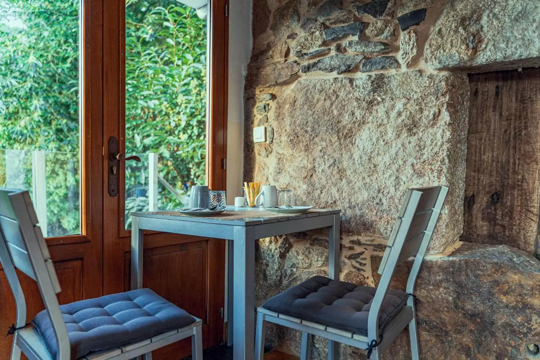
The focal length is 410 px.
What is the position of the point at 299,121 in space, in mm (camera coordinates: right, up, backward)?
(162, 323, -2232)

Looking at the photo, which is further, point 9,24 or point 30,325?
point 9,24

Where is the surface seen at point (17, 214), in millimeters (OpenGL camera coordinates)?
(-617, -85, -996)

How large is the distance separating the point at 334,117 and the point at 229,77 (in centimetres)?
69

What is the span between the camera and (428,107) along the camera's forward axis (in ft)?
6.07

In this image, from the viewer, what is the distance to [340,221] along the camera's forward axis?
208 centimetres

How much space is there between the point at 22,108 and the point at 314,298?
4.43 ft

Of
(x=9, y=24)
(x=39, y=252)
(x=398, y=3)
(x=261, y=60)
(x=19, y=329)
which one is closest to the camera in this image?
(x=39, y=252)

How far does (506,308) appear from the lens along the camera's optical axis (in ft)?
5.41

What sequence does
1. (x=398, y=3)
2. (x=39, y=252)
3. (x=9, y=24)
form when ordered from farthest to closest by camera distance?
(x=398, y=3) → (x=9, y=24) → (x=39, y=252)

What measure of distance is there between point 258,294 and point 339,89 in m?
1.24

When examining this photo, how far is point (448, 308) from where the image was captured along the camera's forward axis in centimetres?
177

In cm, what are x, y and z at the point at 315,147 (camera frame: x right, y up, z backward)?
(24, 17, -218)

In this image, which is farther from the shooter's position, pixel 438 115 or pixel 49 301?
pixel 438 115

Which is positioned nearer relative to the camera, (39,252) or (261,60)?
(39,252)

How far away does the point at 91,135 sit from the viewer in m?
1.75

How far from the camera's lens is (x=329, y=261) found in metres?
2.05

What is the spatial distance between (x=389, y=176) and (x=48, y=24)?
162 centimetres

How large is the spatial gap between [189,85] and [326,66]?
0.74 m

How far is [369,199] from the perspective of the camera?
2.01 m

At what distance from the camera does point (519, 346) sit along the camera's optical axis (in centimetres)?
162

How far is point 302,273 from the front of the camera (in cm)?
221

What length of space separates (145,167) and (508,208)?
171 centimetres
